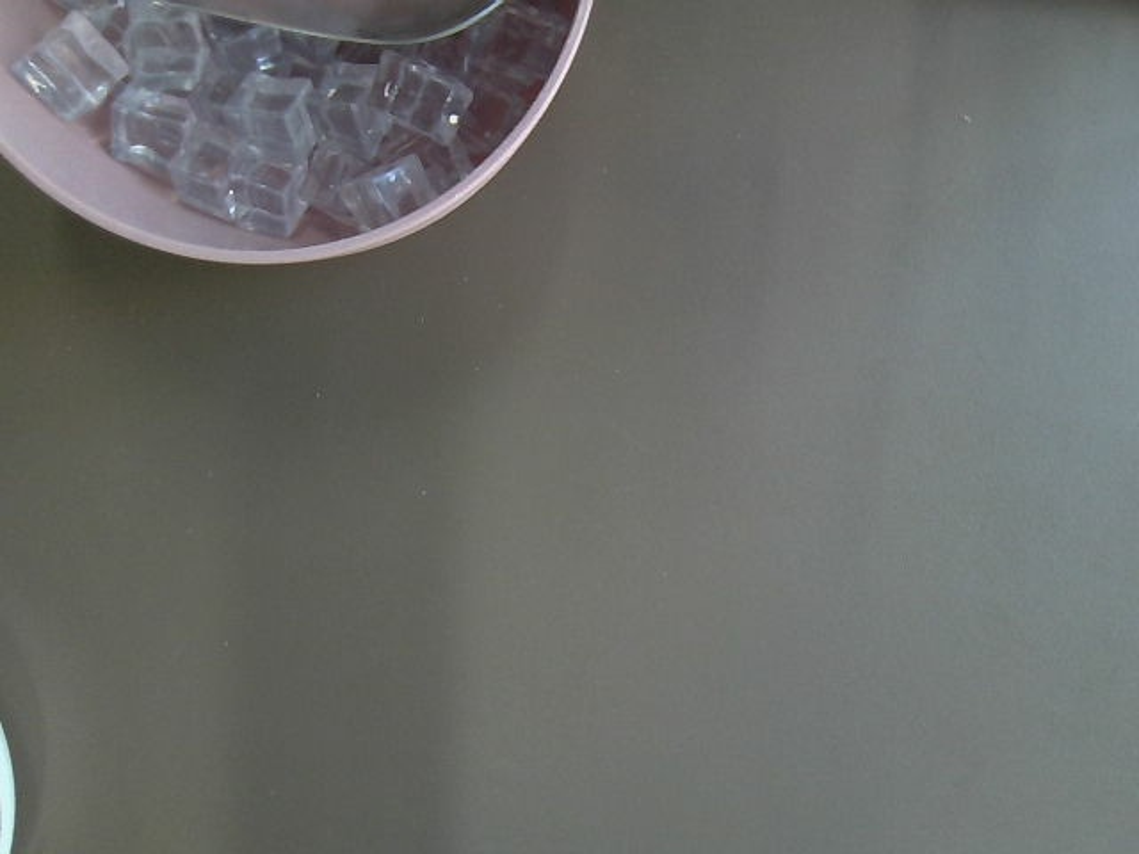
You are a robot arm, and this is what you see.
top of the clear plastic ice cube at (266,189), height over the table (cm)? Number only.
4.8

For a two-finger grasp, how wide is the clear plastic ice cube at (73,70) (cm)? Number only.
2.9

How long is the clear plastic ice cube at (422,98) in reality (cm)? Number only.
3.1

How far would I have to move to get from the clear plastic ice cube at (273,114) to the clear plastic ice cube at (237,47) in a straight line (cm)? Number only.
2.5

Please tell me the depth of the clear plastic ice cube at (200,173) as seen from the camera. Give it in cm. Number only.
28.5

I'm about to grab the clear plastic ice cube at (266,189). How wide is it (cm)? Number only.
2.4

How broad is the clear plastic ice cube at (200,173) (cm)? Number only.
2.2

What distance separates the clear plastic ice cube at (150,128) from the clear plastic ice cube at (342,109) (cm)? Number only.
6.8

